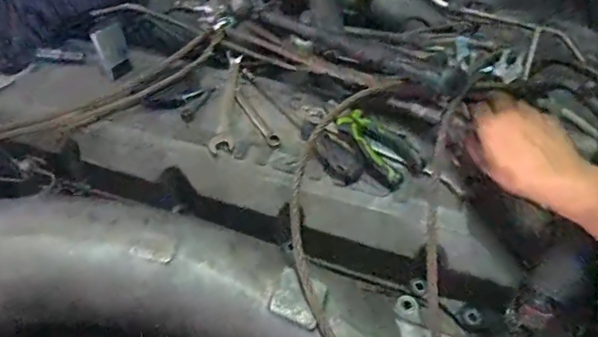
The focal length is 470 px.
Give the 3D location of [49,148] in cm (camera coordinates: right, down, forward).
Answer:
(-36.4, -2.9, 65.1)

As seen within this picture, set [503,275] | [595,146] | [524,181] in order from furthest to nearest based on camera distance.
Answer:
[595,146], [503,275], [524,181]

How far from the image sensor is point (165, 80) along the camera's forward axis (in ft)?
2.256

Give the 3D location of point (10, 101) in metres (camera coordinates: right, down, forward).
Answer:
(-0.438, -0.102, 0.673)

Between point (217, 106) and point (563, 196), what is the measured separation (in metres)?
0.422

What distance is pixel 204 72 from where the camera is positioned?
0.693m

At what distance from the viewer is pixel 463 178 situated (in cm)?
57.6

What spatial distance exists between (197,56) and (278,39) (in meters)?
0.138

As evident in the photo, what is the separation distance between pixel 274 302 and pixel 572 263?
1.178 ft

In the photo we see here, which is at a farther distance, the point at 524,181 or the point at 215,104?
the point at 215,104

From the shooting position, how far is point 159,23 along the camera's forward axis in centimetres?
82.4

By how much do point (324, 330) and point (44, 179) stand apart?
460 millimetres

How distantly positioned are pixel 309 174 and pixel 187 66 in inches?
10.84

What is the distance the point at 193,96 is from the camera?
2.165 ft

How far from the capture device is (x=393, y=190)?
1.843ft

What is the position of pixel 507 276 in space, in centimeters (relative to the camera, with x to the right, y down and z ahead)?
(22.7, 11.8, 53.5)

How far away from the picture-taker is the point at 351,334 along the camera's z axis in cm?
46.7

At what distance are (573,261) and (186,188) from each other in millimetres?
476

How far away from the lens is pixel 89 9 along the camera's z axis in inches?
29.73

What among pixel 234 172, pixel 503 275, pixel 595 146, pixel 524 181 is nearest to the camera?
pixel 524 181

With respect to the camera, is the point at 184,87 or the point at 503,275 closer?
the point at 503,275

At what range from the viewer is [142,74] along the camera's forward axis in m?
0.691

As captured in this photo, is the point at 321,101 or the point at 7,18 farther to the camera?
the point at 7,18
